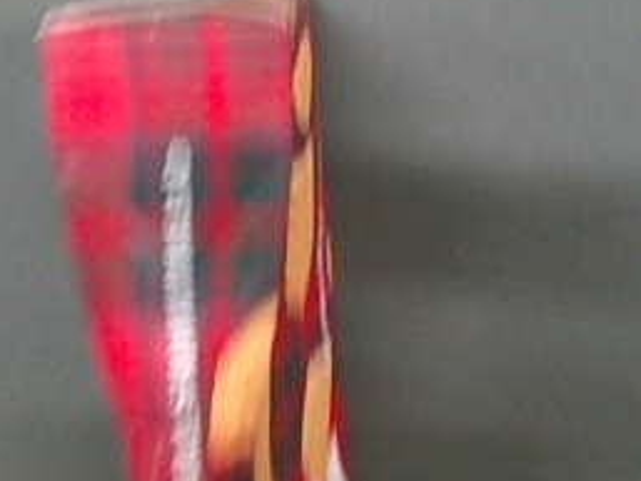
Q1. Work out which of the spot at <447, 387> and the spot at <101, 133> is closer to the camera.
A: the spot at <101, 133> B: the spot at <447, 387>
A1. A

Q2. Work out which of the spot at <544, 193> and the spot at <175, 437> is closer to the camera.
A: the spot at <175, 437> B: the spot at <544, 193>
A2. A

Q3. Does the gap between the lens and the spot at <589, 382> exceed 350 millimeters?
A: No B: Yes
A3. A

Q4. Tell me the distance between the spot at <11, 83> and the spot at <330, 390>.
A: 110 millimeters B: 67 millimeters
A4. A

